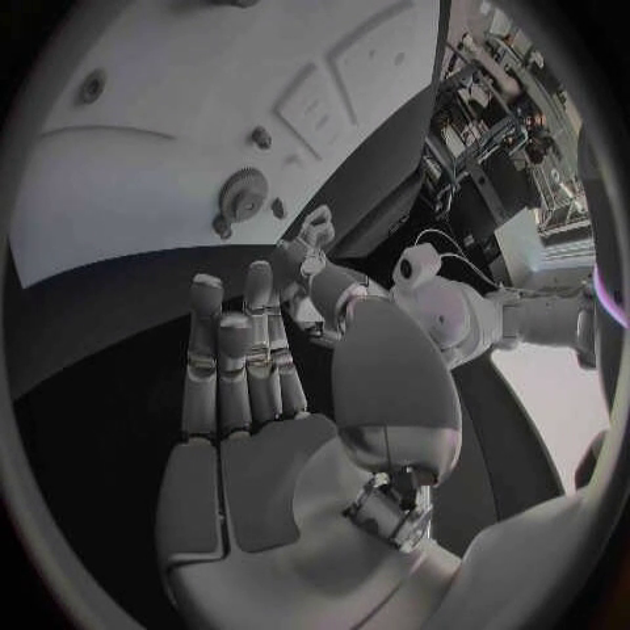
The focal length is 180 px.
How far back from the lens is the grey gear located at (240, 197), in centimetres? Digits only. 16.6
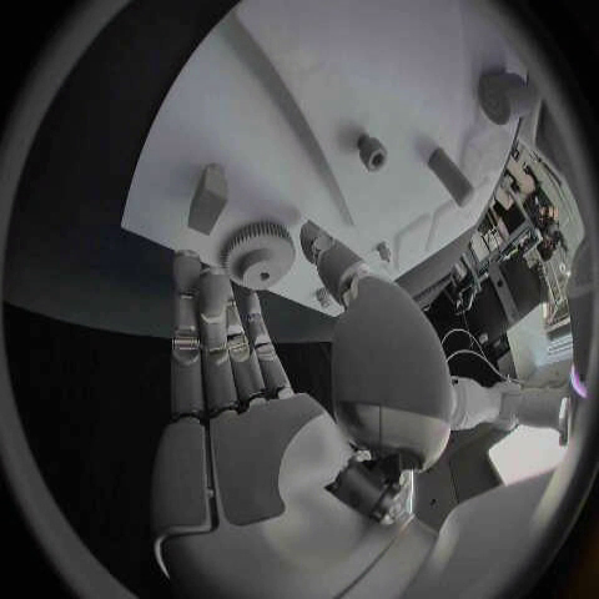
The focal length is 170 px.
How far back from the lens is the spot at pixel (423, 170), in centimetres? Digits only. 9.8
